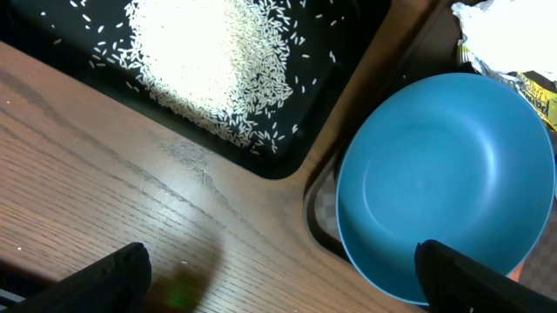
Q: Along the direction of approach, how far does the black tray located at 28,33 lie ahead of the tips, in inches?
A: roughly 6.7 in
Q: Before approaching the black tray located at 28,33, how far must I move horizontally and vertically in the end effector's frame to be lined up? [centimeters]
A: 19.9 cm left, 6.3 cm up
